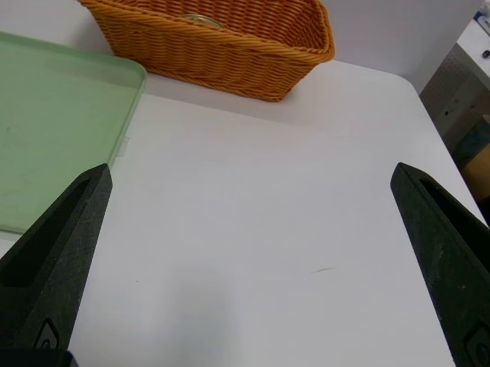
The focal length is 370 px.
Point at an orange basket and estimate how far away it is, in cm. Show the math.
Position in the image: (249, 57)
Opposite edges: (108, 43), (333, 43)
Size in pixels = 333 − 108 = 225 px
True size ≈ 26.2 cm
Distance = focal length × true size / size in pixels = 370 × 26.2 / 225 = 43.1 cm
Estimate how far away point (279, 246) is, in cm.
32.1
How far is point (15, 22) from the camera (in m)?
0.482
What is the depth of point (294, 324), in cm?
27.4
